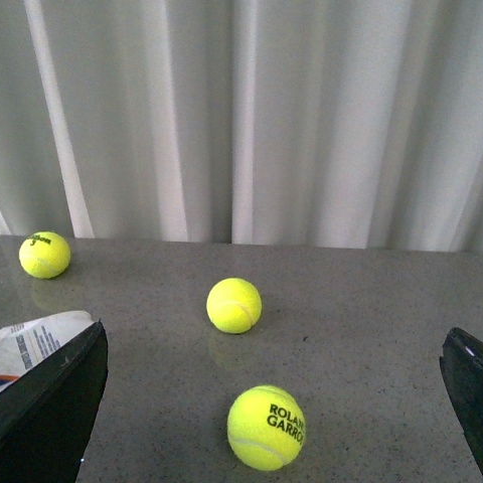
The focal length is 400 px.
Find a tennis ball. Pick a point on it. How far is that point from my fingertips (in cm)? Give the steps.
Where the fingertips would meet: pixel (266, 336), depth ≈ 10.0 cm
Tennis ball: pixel (265, 426), depth ≈ 32.7 cm
Ahead = object depth - fingertip depth = 32.7 - 10.0 = 22.7 cm
Right of the fingertips ≈ 1.7 cm
Down from the fingertips ≈ 12.5 cm
Distance = √(ahead² + right² + down²) = √(22.7² + 1.7² + 12.5²) = 26.0 cm
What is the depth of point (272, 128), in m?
0.597
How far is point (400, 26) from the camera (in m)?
0.505
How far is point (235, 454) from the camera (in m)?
0.360
